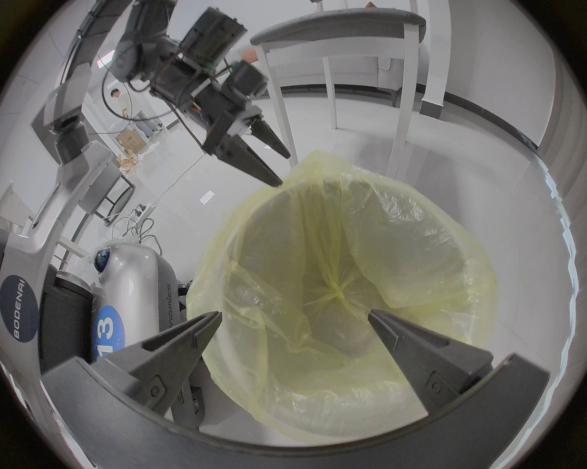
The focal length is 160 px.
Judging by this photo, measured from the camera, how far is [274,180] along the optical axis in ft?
0.523

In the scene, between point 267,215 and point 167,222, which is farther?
point 167,222

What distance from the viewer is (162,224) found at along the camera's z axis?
0.609 m

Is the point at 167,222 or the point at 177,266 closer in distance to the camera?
the point at 177,266

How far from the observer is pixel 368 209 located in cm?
15.6

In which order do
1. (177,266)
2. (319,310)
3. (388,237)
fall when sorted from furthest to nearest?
(177,266) > (319,310) > (388,237)

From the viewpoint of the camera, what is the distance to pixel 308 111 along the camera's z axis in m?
0.886

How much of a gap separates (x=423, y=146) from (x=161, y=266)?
0.938 meters

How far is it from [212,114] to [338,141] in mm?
631

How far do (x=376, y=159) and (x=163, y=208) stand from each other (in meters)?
1.010

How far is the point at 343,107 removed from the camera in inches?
32.99

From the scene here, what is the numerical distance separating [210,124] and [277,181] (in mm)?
98

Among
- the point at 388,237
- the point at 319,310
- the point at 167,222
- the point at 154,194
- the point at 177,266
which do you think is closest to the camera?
the point at 388,237

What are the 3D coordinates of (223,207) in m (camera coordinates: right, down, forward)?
(-0.257, -0.102, 0.550)

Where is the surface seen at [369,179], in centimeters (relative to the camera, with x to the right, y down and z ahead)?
(7.7, -5.6, 14.7)

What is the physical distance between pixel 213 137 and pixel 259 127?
104mm

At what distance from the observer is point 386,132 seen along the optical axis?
23.65 inches

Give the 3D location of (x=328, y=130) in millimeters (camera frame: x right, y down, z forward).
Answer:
(171, -517, 689)

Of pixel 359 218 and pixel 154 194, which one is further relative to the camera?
pixel 154 194

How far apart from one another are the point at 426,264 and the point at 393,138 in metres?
0.701

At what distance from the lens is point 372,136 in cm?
59.7

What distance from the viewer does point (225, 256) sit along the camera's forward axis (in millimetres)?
135

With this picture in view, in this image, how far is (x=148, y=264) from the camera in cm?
20.0
